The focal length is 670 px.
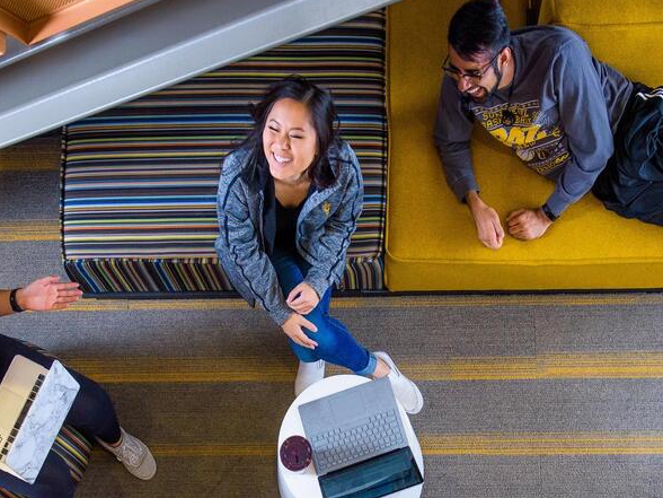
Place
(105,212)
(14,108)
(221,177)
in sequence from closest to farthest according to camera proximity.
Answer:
(14,108), (221,177), (105,212)

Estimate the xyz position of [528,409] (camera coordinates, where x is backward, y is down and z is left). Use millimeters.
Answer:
(-2434, 578, -710)

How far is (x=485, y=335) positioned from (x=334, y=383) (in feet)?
2.37

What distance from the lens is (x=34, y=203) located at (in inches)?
109

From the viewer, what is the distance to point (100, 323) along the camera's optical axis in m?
2.61

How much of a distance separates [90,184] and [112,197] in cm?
9

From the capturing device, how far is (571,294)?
256cm

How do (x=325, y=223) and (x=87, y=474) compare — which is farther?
(x=87, y=474)

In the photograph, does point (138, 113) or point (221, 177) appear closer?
point (221, 177)

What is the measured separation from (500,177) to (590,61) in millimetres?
489

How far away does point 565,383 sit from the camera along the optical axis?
2455 millimetres

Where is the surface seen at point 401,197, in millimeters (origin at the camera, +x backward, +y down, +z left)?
(-2267, -174, -237)

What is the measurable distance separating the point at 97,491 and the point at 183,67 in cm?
198

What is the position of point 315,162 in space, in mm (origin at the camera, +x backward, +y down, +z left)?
(-1794, -231, 43)

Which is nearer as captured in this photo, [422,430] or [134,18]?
[134,18]

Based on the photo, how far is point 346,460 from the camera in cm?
202

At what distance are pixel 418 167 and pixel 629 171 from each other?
0.66 meters

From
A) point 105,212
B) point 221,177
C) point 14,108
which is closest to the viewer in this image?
point 14,108

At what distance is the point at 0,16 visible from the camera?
3.02 ft

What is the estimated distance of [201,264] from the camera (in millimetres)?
2298

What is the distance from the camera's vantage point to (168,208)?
7.47 ft

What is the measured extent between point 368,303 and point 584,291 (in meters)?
0.82

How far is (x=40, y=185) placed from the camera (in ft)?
9.18
